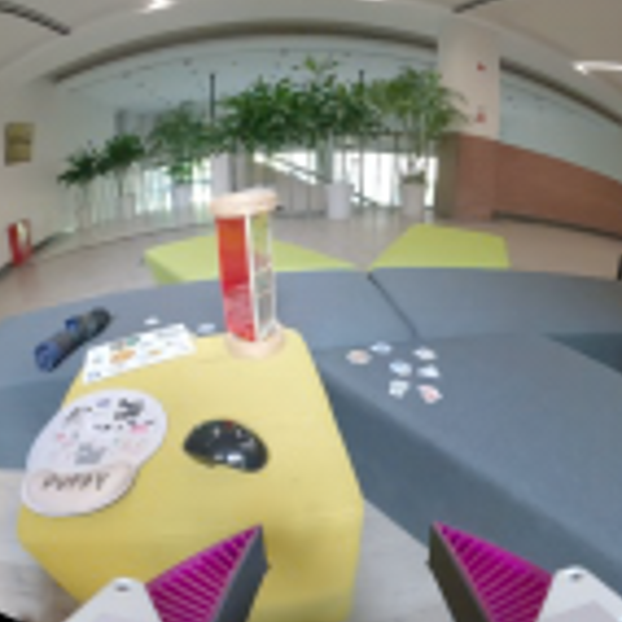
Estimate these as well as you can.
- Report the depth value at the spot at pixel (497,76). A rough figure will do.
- 391 cm.
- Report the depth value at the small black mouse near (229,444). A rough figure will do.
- 40 cm.
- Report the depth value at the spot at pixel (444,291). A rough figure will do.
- 104 cm.
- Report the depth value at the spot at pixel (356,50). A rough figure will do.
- 514 cm.
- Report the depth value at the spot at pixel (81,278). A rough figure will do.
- 293 cm.
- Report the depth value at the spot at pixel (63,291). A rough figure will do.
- 267 cm.
